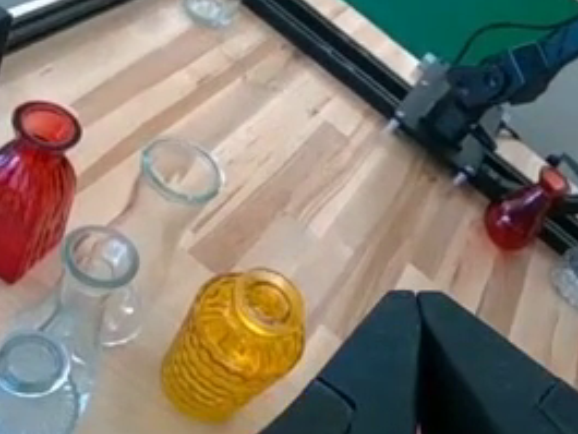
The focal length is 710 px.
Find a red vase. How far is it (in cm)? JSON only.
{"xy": [7, 225], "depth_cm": 41.9}
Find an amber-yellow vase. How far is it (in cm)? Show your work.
Location: (238, 343)
Endpoints: (192, 304), (271, 382)
Apparent size = √((271 − 192)² + (382 − 304)²) = 111 px
Actual size ≈ 6.5 cm
Depth = focal length × actual size ÷ apparent size = 710 × 6.5 ÷ 111 = 41.6 cm
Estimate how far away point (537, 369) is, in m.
0.076
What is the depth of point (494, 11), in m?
1.775
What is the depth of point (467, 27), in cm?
181.9
